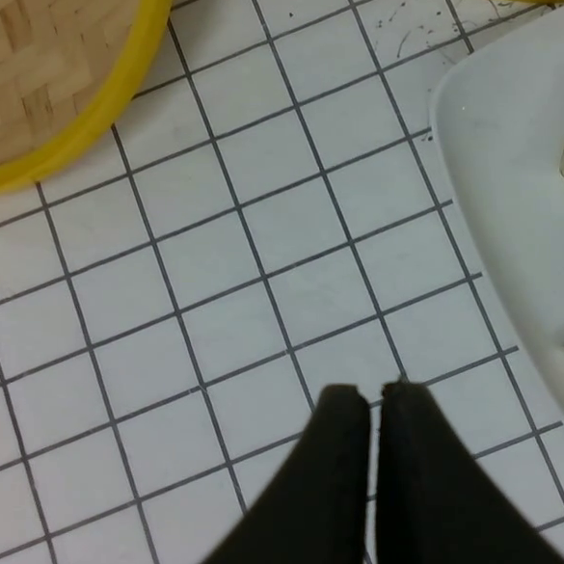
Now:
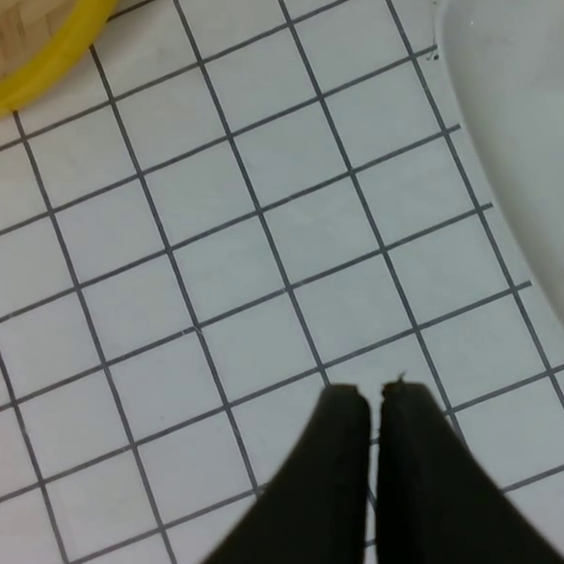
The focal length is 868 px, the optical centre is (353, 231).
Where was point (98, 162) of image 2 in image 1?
[114, 230]
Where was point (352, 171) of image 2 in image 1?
[351, 241]
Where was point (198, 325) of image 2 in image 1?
[203, 384]
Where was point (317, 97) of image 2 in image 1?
[320, 173]
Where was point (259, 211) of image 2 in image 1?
[264, 277]
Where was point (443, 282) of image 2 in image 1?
[435, 346]
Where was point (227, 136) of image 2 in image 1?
[235, 207]
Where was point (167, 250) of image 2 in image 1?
[176, 312]
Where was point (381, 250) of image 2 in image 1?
[377, 315]
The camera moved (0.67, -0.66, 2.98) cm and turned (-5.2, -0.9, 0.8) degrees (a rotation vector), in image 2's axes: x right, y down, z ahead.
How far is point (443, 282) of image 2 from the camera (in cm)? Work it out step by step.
In image 1: (435, 346)
Lens distortion: small
Without the rotation = (435, 346) rotated by (5.2, 0.9, -0.8) degrees = (449, 265)
Shift in y = 265 - 282 = -17 px
Pixels from centre = 265 - 231 = 34 px
Depth = (focal length · move down - pixels from centre · move ahead) / shift = (868 · (-0.66) - 34 · 2.98) / (-17) = (-572.88 - 101.32) / (-17) = -674.2 / (-17) = 39.7 cm
